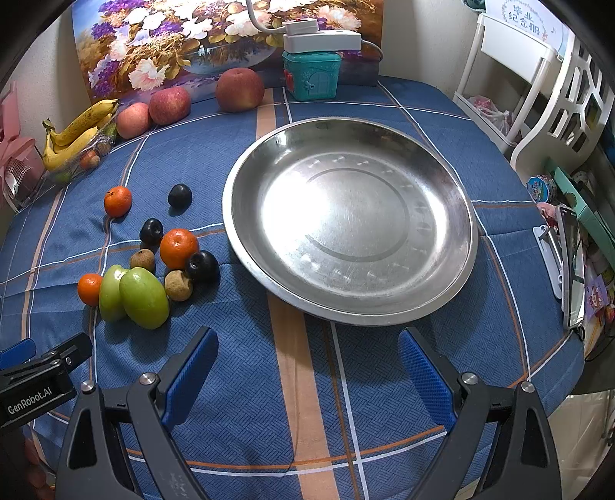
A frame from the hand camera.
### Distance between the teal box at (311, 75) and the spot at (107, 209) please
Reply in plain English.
A straight line from the teal box at (311, 75) to the spot at (107, 209) would be 342 mm long.

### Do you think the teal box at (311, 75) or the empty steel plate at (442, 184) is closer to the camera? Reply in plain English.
Of the teal box at (311, 75) and the empty steel plate at (442, 184), the shallower in depth is the empty steel plate.

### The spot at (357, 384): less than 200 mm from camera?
Yes.

